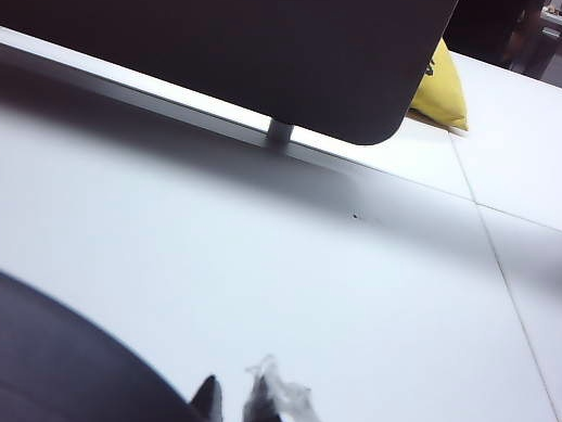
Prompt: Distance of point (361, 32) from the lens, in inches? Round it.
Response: 16 in.

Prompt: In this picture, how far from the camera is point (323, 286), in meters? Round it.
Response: Roughly 0.31 m from the viewpoint.

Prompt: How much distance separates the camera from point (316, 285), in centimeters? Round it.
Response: 31 cm from the camera.

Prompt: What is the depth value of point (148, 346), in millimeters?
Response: I'd estimate 241 mm.

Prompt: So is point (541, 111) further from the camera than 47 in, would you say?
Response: no

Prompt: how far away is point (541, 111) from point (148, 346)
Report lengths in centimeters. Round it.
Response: Around 84 cm.

